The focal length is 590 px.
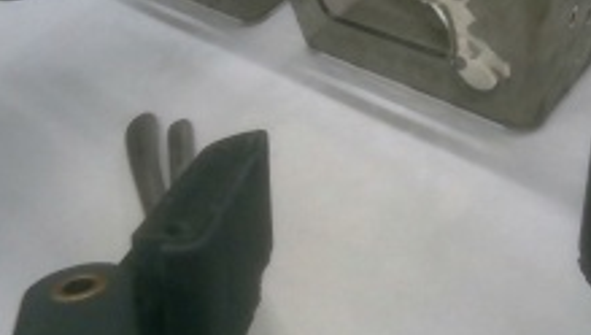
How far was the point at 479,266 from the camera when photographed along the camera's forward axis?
213 millimetres

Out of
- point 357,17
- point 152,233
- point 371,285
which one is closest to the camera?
point 152,233

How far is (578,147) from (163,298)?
0.211 meters

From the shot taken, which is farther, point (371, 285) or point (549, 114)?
point (549, 114)

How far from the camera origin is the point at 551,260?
0.204 meters

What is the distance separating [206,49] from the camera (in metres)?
0.370

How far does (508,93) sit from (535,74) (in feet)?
0.048

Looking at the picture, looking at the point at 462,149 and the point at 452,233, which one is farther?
the point at 462,149

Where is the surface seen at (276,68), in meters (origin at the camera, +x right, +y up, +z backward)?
(-0.010, 0.056, -0.334)

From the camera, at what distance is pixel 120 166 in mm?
319

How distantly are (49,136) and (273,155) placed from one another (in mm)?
148

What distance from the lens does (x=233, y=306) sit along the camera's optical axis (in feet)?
0.261

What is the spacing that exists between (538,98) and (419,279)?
90mm

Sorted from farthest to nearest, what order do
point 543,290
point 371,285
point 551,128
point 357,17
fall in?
point 357,17 → point 551,128 → point 371,285 → point 543,290

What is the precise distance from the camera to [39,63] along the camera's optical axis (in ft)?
1.379

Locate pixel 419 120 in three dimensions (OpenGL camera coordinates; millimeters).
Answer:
(59, 22, -272)

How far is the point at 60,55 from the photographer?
419mm

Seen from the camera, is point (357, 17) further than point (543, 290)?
Yes

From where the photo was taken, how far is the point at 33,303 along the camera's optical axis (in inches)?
2.64

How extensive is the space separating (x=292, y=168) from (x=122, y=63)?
0.168 metres

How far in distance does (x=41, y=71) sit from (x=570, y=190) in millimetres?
343

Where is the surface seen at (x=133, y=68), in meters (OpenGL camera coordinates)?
(-0.099, 0.062, -0.379)

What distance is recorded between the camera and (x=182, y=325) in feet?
0.233
